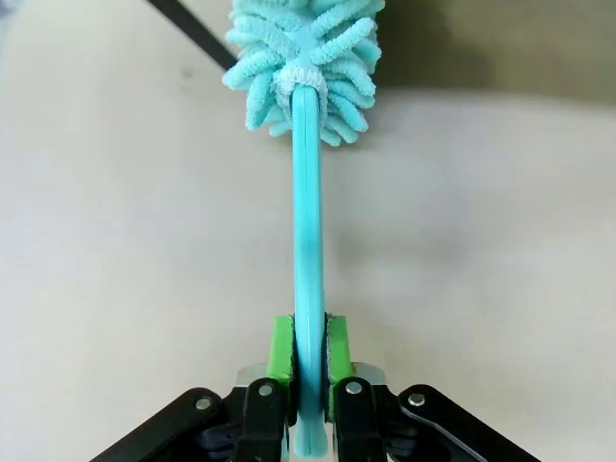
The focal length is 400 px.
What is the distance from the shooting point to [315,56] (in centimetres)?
13.9

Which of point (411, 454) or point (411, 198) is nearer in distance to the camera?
point (411, 454)

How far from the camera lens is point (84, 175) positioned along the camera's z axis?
282 mm

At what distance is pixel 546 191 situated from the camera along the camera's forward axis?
19.2 cm

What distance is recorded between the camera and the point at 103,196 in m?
0.27

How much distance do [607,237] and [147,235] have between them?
0.29 m

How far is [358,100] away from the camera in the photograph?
158mm

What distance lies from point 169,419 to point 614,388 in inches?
9.07

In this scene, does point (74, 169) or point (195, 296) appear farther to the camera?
point (74, 169)

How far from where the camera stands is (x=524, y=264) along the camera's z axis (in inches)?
7.60

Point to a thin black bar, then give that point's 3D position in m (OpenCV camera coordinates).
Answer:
(168,6), at (-0.048, -0.078, 0.118)

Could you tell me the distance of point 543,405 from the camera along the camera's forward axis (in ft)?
0.59

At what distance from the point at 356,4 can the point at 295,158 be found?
7.0cm

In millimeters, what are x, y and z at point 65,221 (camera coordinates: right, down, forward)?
(-197, -7, 284)

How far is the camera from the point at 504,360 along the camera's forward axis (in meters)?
0.19

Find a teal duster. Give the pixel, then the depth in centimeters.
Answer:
[309, 232], 13.4 centimeters

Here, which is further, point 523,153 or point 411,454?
point 523,153

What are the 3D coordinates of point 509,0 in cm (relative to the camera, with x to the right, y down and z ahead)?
(13.1, -14.8, 20.5)

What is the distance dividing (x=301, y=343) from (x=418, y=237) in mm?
107
